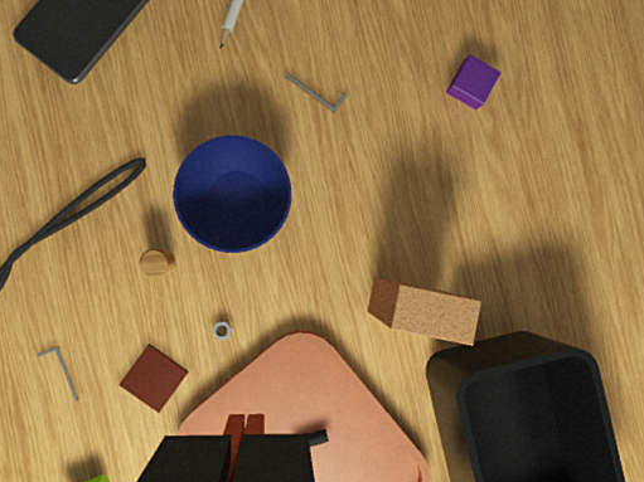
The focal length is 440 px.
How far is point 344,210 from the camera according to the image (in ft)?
1.40

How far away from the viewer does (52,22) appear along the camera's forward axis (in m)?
0.40

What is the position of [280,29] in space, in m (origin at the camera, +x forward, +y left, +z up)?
(0.425, 0.041, 0.206)

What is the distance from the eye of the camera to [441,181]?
1.434ft

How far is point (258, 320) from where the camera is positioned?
0.42 m

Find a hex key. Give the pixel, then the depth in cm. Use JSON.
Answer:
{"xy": [63, 366], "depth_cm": 39.6}

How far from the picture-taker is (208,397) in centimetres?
40.6

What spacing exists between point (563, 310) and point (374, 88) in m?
0.29

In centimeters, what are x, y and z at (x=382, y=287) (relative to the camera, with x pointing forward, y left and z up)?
(38.7, -5.3, -4.1)

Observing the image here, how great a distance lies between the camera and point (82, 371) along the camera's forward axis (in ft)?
1.32

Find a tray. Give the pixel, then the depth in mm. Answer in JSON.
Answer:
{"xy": [329, 402], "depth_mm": 419}

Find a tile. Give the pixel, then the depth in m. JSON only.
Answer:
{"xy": [154, 378], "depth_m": 0.403}

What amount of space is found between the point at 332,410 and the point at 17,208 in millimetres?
355

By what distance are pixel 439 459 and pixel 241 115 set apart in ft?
1.27

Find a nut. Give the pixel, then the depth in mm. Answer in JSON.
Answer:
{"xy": [222, 336], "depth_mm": 406}

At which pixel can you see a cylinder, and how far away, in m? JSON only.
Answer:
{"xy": [158, 262], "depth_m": 0.378}

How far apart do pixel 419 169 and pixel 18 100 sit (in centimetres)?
39.0

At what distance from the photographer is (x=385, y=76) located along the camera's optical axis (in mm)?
434

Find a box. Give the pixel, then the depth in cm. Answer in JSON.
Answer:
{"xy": [424, 310], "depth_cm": 33.6}

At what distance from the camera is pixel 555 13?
1.481 ft
